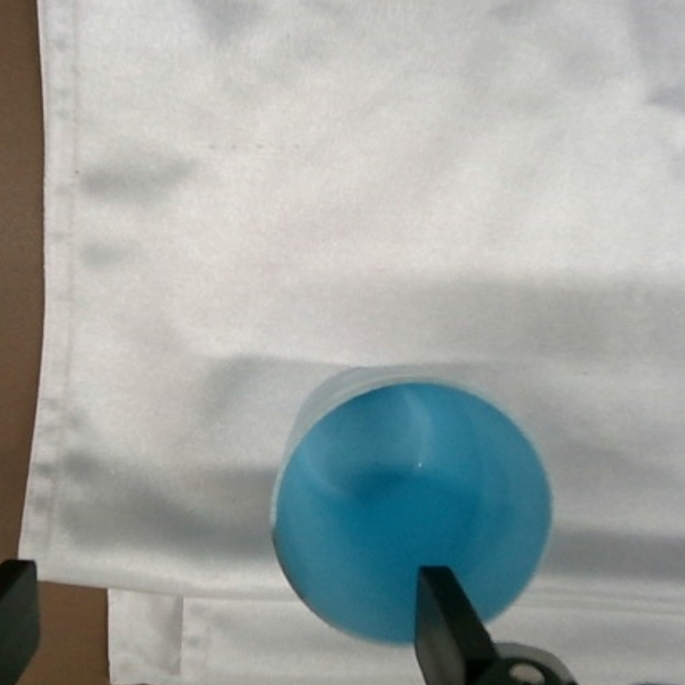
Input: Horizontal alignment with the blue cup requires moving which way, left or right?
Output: right
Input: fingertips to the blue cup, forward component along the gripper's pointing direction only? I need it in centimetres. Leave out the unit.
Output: 9.0
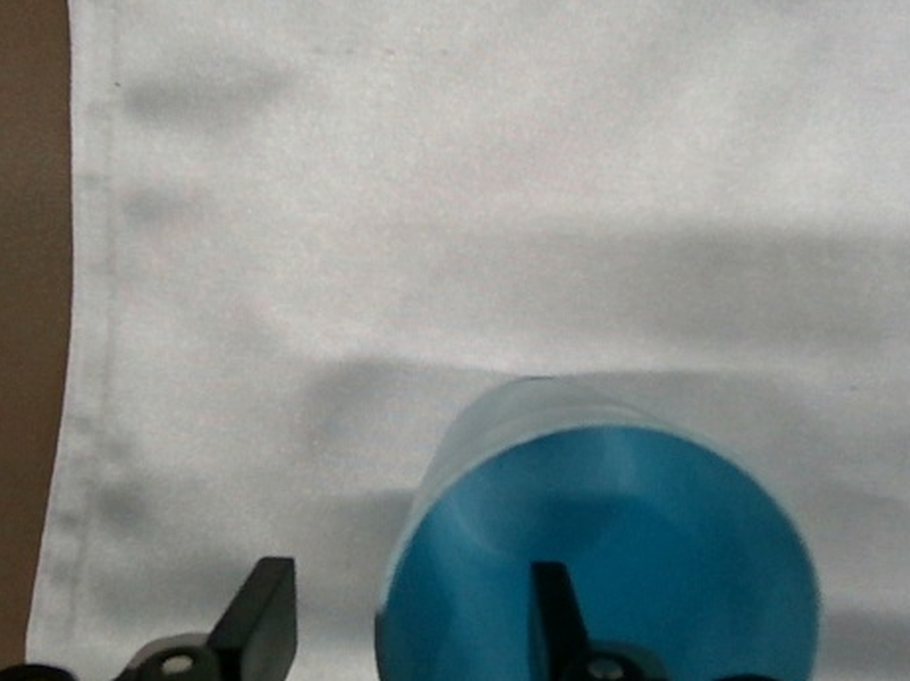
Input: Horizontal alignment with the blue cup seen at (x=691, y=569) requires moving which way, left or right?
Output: right
